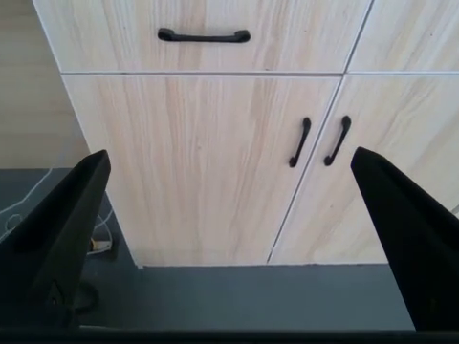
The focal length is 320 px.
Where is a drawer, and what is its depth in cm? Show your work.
Position in the image: (101, 32)
Edge pixels: (48, 36), (355, 36)
Size in pixels = 355 − 48 = 307 px
Real size ≈ 45.8 cm
Distance from the camera = focal length × real size ÷ size in pixels = 320 × 45.8 ÷ 307 = 47.7 cm
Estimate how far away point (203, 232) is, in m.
0.92
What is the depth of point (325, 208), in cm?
84.6
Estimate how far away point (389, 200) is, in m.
0.10
